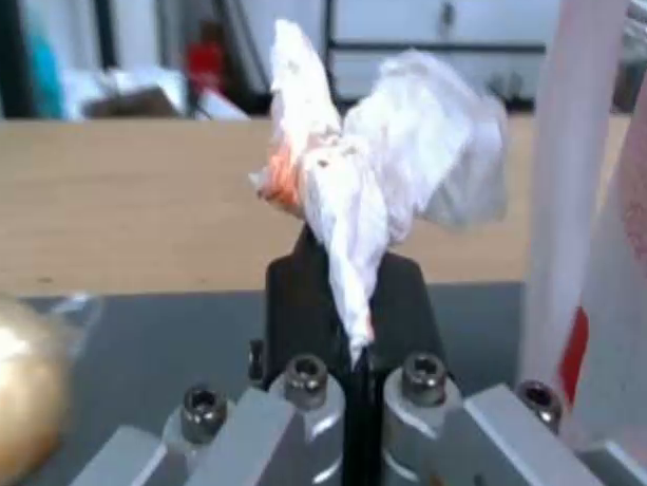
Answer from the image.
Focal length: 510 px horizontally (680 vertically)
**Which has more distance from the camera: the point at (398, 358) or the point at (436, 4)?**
The point at (436, 4), by depth.

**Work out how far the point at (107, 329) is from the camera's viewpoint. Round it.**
The depth is 31 cm.

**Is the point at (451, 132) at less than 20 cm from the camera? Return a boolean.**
true

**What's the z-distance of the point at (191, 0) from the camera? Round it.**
Maybe 249 cm.

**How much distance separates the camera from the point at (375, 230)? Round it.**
Roughly 12 cm.

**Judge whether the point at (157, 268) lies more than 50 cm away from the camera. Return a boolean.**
false

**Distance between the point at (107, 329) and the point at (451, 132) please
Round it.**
Somewhere around 25 cm.

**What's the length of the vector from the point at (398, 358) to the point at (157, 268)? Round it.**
Looks like 28 cm.

